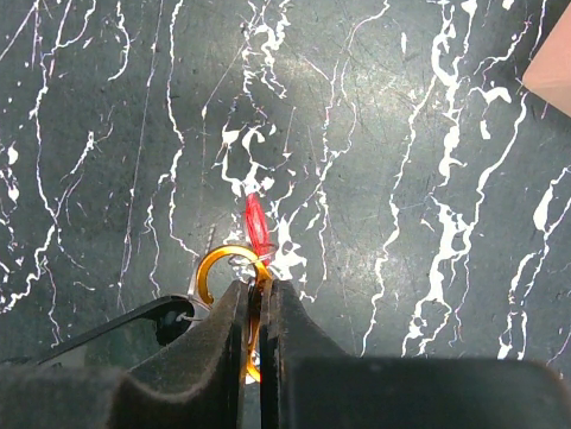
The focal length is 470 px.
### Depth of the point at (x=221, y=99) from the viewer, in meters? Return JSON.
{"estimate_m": 0.262}

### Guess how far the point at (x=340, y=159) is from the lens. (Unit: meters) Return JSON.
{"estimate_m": 0.273}

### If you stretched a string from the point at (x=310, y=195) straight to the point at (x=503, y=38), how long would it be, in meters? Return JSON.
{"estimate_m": 0.137}

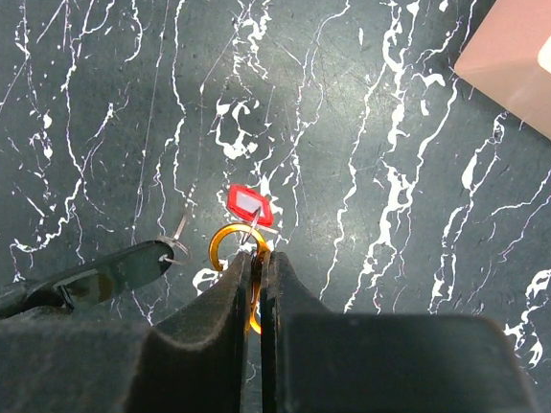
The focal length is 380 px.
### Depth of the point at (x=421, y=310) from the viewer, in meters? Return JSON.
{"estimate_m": 0.325}

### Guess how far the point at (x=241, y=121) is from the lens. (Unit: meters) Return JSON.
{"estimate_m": 0.274}

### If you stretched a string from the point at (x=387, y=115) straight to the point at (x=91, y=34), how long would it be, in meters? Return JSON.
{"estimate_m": 0.212}

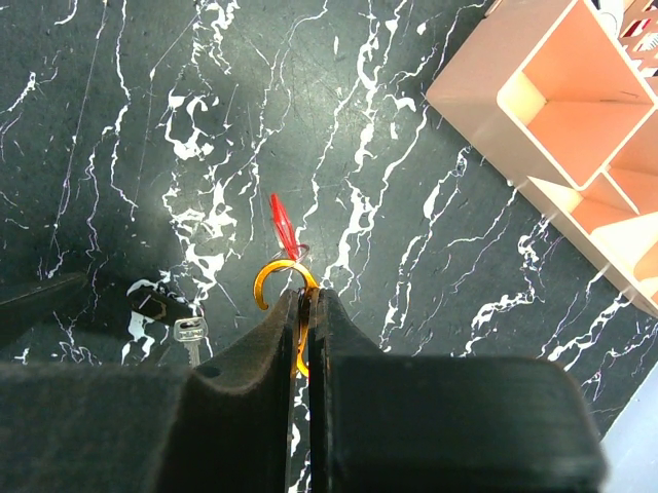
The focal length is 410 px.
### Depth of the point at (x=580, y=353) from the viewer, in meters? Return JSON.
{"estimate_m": 0.414}

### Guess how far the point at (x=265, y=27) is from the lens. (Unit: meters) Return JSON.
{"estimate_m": 0.248}

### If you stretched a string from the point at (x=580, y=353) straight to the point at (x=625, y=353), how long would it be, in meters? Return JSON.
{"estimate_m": 0.061}

